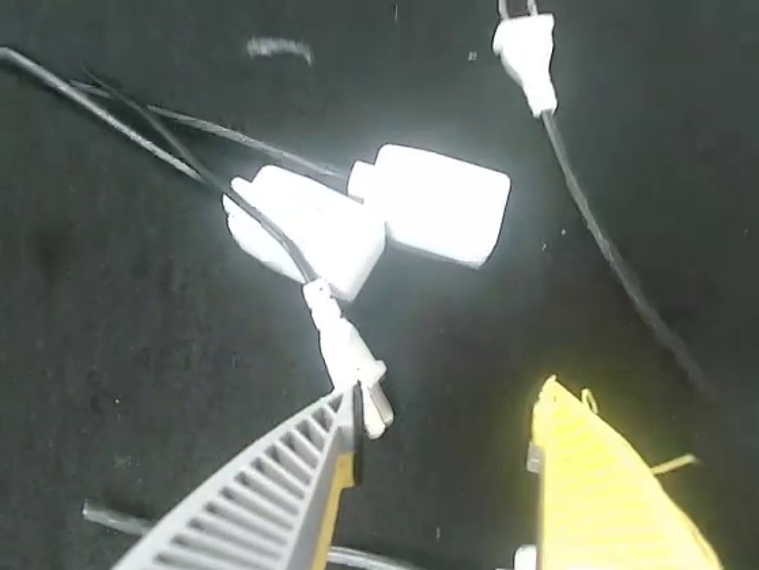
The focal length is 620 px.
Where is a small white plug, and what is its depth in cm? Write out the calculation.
Pixel: (348, 361)
Edge pixels: (304, 298), (391, 420)
Apparent span = sqrt((391 - 304)^2 + (420 - 298)^2) = 150 px
Actual span ≈ 5.0 cm
Distance from the camera = focal length * actual span / apparent span = 620 * 5.0 / 150 = 20.7 cm
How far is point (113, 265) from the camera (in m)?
0.216
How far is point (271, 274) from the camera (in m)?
0.222
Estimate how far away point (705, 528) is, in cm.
21.1
